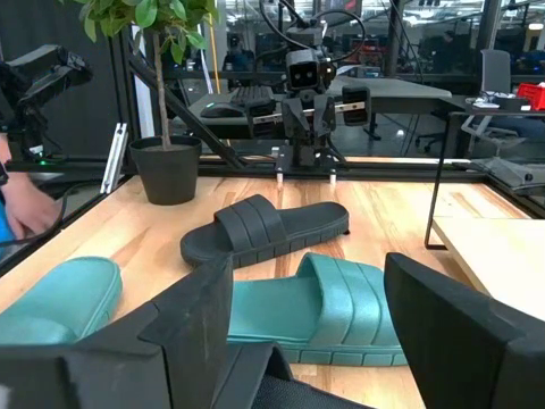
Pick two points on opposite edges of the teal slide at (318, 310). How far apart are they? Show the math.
True size ~ 9.3 cm
Edge pixels: (316, 362), (321, 255)
Apparent size = sqrt((321 - 316)**2 + (362 - 255)**2) = 107 px
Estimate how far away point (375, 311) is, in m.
0.296
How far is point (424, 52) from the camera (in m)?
3.474
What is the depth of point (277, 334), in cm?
29.2
